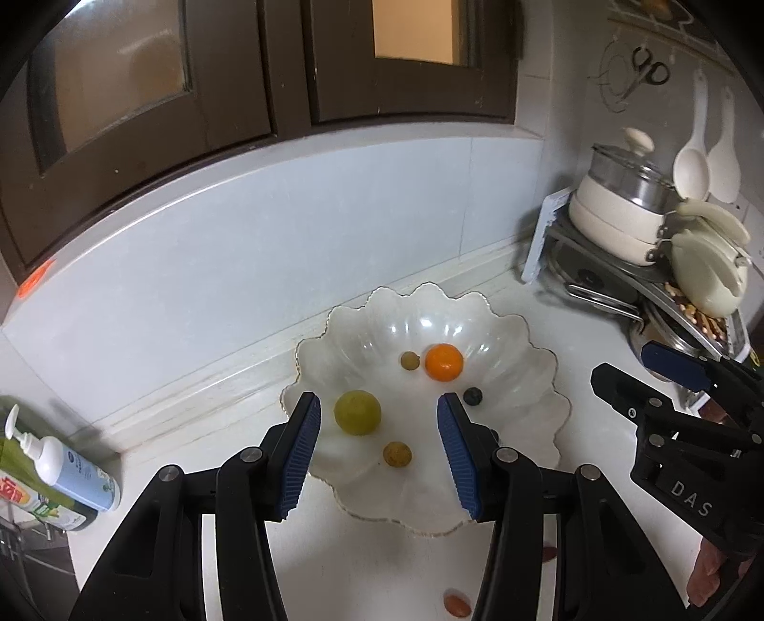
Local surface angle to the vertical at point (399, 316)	41°
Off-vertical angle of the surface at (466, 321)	43°
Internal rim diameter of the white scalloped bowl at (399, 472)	26 cm
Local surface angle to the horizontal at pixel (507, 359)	46°
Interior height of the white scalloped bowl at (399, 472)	6 cm
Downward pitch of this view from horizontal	44°
